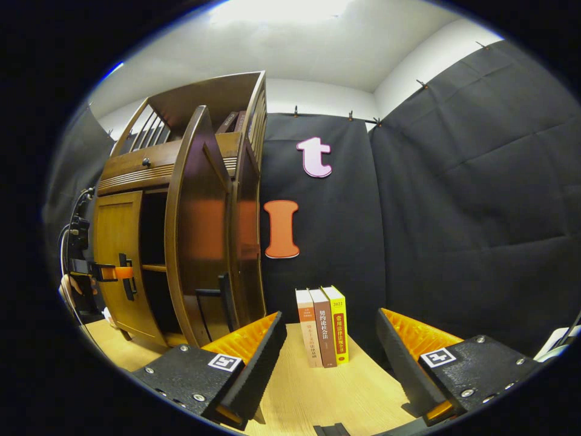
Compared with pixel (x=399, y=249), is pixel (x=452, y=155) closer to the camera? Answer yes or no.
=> Yes.
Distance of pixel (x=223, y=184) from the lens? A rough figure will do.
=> ~37 cm.
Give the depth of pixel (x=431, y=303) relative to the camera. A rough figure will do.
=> ~62 cm.
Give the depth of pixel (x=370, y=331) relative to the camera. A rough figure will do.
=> ~87 cm.
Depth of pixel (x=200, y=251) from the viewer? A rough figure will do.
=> ~21 cm.
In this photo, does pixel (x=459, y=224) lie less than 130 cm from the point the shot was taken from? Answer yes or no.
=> Yes.
